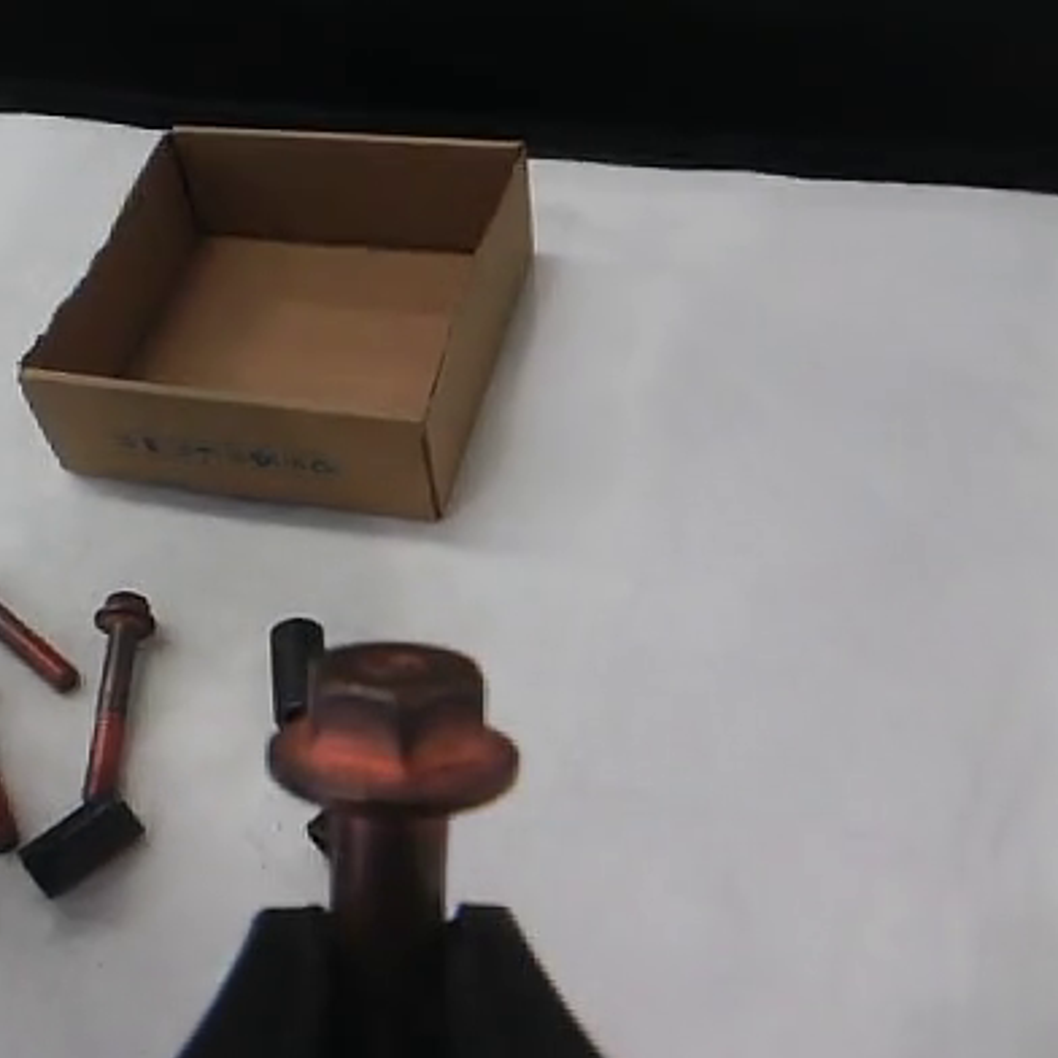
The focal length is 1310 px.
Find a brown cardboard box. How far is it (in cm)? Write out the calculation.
Position in the image: (279, 330)
Endpoints: (78, 283), (499, 335)
Apparent size = √((499 - 78)² + (335 - 283)²) = 424 px
Actual size ≈ 16.3 cm
Depth = focal length × actual size / apparent size = 1310 × 16.3 / 424 = 50.4 cm
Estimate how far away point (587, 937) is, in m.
0.365
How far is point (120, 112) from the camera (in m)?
0.674
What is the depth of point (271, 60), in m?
0.669
